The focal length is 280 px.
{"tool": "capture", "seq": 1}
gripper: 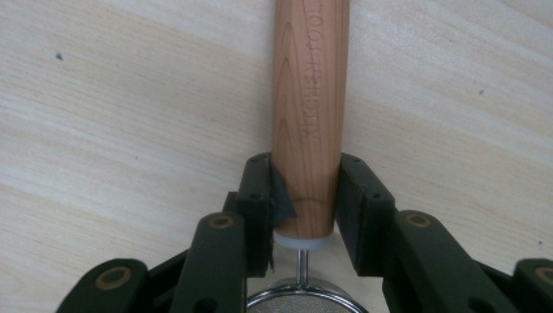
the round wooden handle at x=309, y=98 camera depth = 85 mm
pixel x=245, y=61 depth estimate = 116 mm
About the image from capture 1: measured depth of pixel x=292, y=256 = 129 mm
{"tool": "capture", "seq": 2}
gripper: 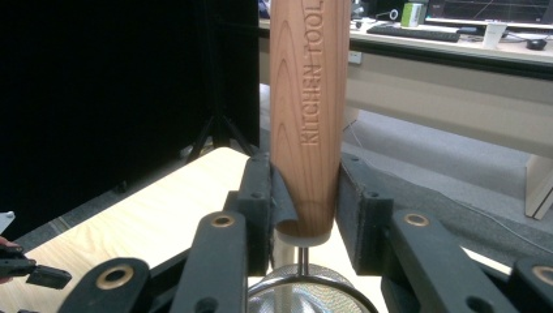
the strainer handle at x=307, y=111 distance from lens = 87 mm
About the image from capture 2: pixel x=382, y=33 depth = 1607 mm
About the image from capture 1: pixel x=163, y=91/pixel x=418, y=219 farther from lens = pixel x=163, y=91
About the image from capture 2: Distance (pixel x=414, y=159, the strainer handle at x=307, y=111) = 2154 mm
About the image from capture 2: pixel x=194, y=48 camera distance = 1374 mm
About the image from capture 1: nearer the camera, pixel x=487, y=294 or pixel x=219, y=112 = pixel x=487, y=294
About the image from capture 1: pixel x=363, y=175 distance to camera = 86 mm
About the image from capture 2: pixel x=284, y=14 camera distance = 81 mm
